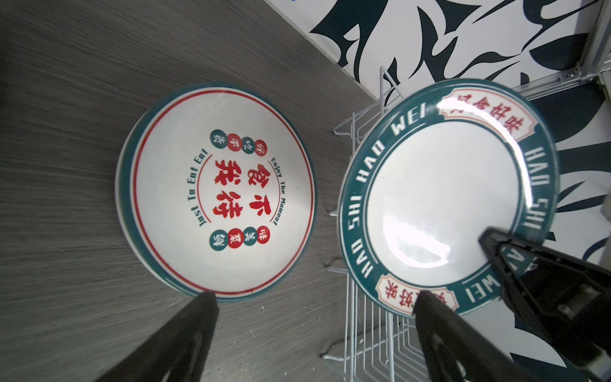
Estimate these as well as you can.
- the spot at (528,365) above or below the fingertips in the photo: below
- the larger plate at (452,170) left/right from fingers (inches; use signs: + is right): 4
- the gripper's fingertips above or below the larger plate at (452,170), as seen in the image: below
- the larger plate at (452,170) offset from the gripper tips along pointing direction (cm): 10
